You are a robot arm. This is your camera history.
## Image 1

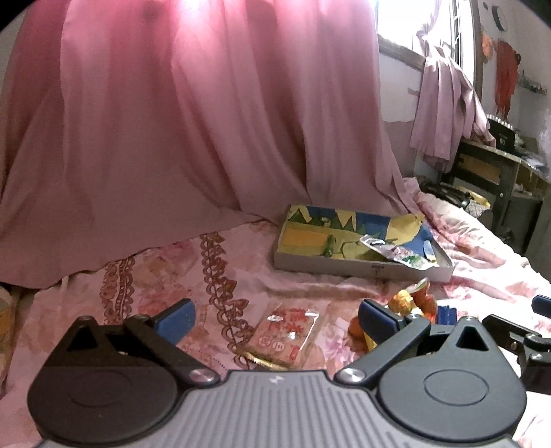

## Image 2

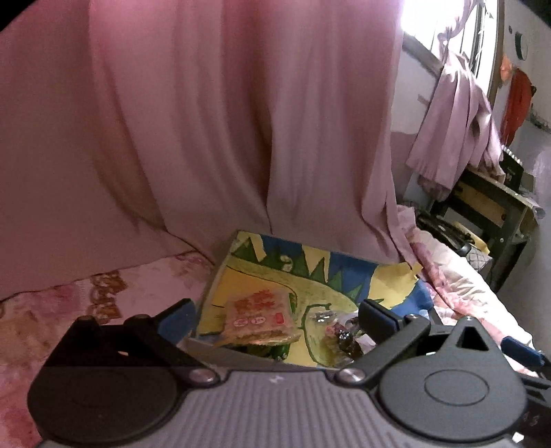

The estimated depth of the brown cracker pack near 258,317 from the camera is 25.3 centimeters.
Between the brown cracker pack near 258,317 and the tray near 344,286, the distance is 21.8 centimeters.
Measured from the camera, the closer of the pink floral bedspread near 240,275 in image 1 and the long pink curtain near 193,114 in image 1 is the pink floral bedspread.
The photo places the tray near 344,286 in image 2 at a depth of 42.5 centimeters.
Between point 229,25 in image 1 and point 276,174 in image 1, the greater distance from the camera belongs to point 276,174 in image 1.
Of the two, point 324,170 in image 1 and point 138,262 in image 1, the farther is point 324,170 in image 1.
